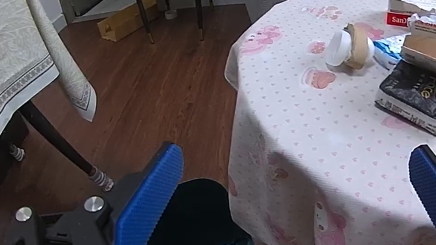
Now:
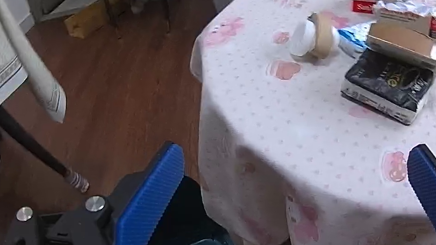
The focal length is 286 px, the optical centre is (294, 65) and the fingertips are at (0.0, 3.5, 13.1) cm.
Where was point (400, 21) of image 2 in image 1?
[434, 34]
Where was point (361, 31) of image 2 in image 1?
[395, 43]
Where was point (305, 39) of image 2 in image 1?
[341, 49]
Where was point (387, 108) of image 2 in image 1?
[420, 119]
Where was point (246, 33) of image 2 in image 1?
[282, 42]
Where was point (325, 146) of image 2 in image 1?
[357, 154]
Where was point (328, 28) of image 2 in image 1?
[363, 39]
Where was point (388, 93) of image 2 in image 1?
[421, 104]
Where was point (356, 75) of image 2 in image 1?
[390, 86]
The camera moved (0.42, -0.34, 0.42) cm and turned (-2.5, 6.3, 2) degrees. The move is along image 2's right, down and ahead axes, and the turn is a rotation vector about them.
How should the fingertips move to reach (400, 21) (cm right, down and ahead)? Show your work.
Same point in image 1: (434, 34)
Lens distortion: too large to triangulate
Estimated depth ≈ 25.7 cm
Right of the camera ≈ 10.1 cm
Down from the camera ≈ -4.1 cm
From the fingertips = (right, down, depth) − fingertips = (10.1, -4.1, 25.7) − (0.0, 3.5, 13.1) = (10.1, -7.6, 12.6) cm
Would the fingertips close on that exact spot? no
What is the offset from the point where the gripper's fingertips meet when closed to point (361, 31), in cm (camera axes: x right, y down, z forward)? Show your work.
Same point in image 1: (395, 43)
Lens distortion: small
Corrected for the turn = (395, 43) rotated by (2.5, -6.3, -2) degrees = (360, 28)
Shift in y = 28 − 31 = -3 px, too small to triangulate
Estimated depth ≈ 32.3 cm
Right of the camera ≈ 7.8 cm
Down from the camera ≈ -3.9 cm
From the fingertips = (right, down, depth) − fingertips = (7.8, -3.9, 32.3) − (0.0, 3.5, 13.1) = (7.8, -7.4, 19.2) cm
Would the fingertips close on that exact spot? no
